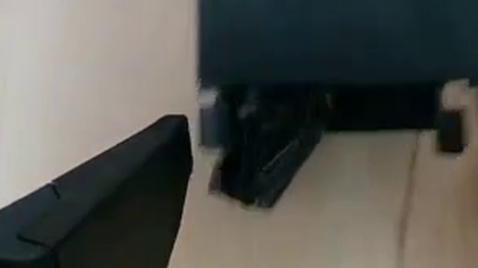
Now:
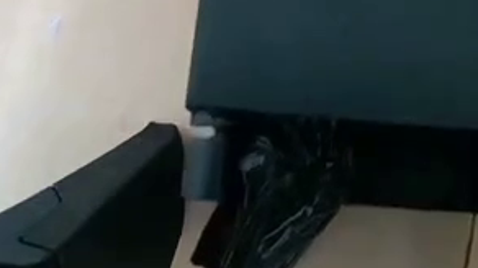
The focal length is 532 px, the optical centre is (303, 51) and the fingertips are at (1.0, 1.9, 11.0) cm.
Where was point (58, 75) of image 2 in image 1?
[64, 47]
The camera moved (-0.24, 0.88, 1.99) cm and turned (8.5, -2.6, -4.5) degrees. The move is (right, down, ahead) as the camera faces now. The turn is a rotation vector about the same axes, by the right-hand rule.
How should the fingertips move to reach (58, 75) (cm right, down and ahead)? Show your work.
In image 1: (64, 47)
Lens distortion: small
Corrected for the turn = (64, 47) rotated by (-8.5, 2.6, 4.5) degrees = (89, 108)
Disparity in y = 108 - 75 = 33 px
Pixels from centre = 108 - 51 = 57 px
Depth = (focal length · move down - pixels from centre · move ahead) / disparity = (532 · 0.88 - 57 · 1.99) / 33 = (468.16 - 113.43) / 33 = 354.73 / 33 = 10.7 cm
Right of the camera = (x - centre x) · depth / focal length = (58 - 303) · 10.7 / 532 = -4.9 cm
Down from the camera = (y - centre y) · depth / focal length = (75 - 51) · 10.7 / 532 = 0.5 cm
From the fingertips = (right, down, depth) - fingertips = (-4.9, 0.5, 10.7) - (1.0, 1.9, 11.0) = (-5.9, -1.4, -0.3) cm
Between the fingers? no
